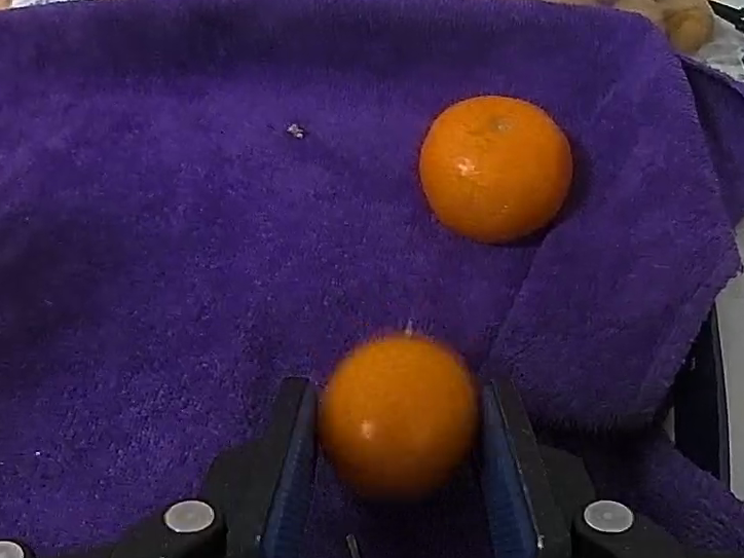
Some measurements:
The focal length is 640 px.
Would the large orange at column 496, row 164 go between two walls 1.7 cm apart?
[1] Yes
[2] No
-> 2
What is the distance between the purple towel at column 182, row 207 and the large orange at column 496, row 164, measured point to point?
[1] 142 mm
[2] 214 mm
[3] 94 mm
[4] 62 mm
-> 3
